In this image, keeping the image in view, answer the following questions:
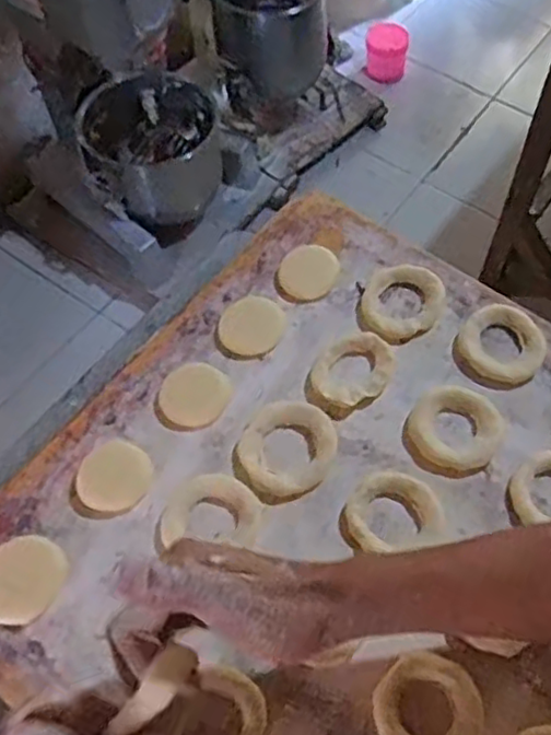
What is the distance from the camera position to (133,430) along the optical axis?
0.53 metres

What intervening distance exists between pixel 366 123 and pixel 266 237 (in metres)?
1.45

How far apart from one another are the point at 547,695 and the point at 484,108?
6.066 ft

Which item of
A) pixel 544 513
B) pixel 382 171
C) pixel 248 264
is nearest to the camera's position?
pixel 544 513

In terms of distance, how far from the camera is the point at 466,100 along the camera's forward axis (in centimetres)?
196.7

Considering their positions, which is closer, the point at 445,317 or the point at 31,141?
the point at 445,317

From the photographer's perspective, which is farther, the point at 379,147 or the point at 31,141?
the point at 379,147

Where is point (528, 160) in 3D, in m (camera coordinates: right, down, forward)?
(0.468, -0.383, 1.247)

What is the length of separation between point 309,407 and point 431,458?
94mm

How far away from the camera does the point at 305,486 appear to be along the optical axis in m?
0.49

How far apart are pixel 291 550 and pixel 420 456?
110 millimetres

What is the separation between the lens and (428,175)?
184.0 centimetres

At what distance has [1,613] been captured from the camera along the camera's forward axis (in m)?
0.46

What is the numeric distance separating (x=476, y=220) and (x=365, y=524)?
1342mm

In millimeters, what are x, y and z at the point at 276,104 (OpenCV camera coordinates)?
(8, -669, 1805)

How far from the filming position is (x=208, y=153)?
5.476 feet

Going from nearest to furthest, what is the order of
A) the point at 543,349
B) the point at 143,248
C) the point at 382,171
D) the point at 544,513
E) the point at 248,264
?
the point at 544,513
the point at 543,349
the point at 248,264
the point at 143,248
the point at 382,171

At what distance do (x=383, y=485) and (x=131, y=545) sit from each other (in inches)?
6.77

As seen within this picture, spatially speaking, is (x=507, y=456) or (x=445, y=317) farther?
(x=445, y=317)

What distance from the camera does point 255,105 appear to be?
5.818ft

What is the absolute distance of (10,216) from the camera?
176.8cm

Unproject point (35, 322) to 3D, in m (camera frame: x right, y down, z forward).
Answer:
(-0.570, -0.112, 1.814)

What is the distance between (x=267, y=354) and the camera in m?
0.54
